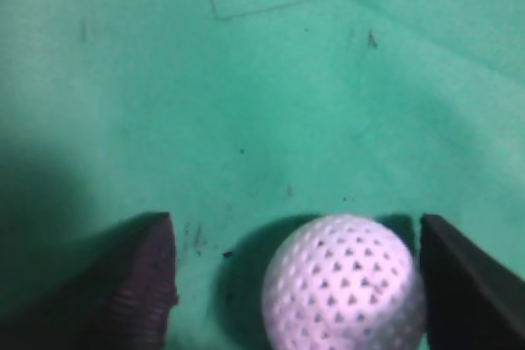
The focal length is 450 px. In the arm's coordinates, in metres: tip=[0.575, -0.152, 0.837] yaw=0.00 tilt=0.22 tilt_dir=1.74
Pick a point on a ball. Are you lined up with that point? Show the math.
Ball: at (343, 286)
Where the gripper would land: (293, 198)
Offset right in the picture ≈ 0.012 m
Offset up in the picture ≈ -0.007 m
Picture right, in the arm's axes = (cos(yaw), sin(yaw)) = (cos(0.00), sin(0.00)) = (1.000, 0.000)
Picture up, in the arm's axes = (-sin(yaw), cos(yaw)) = (0.000, 1.000)
Move = offset right × picture right + offset up × picture up = 0.012 × (1.000, 0.000) + (-0.007) × (0.000, 1.000) = (0.012, -0.007) m
Target = tip + move = (0.575, -0.152) + (0.012, -0.007) = (0.587, -0.159) m
Distance to move = √(0.012² + (-0.007)²) = 0.014 m
Lined up (within 0.02 m)? 0.014 < 0.02, so yes
